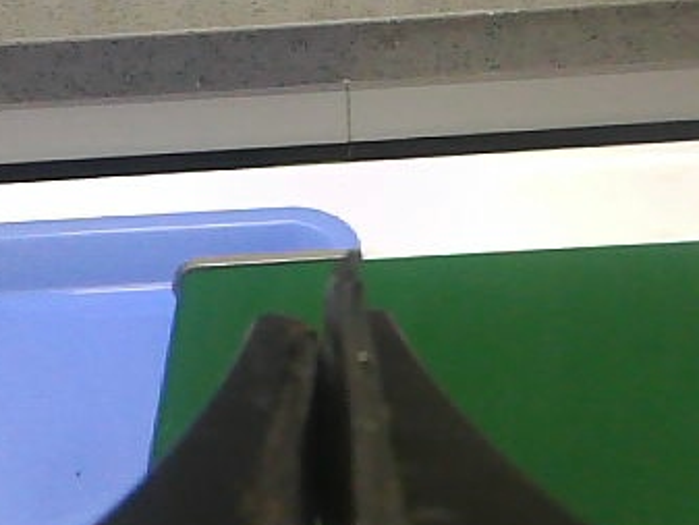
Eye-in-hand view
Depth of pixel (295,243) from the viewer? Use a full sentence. Pixel (295,243) sits 52.1 cm from the camera.
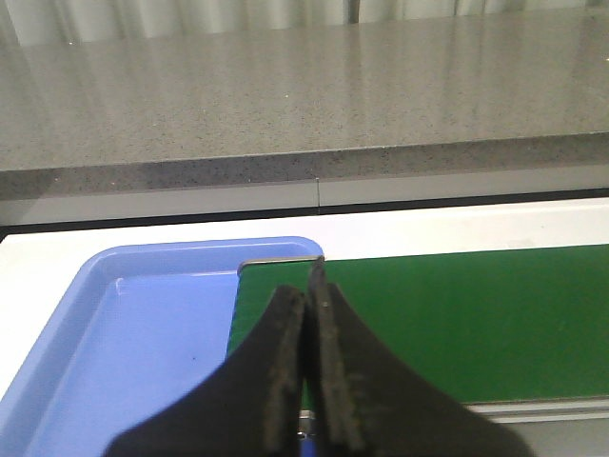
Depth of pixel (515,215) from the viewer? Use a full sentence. Pixel (515,215) sits 58.4 cm from the camera.
